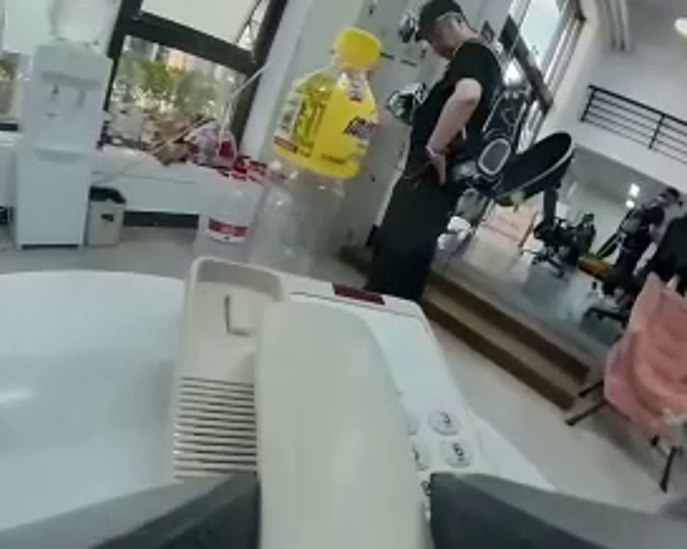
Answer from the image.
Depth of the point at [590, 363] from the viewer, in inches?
Maybe 80.8in.
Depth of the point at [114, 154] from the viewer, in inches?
Maybe 68.2in.
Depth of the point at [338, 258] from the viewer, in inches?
Maybe 107.3in.
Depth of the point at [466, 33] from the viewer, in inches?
Maybe 56.7in.
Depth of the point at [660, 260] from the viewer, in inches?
Maybe 88.3in.
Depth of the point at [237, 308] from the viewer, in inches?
Maybe 7.9in.
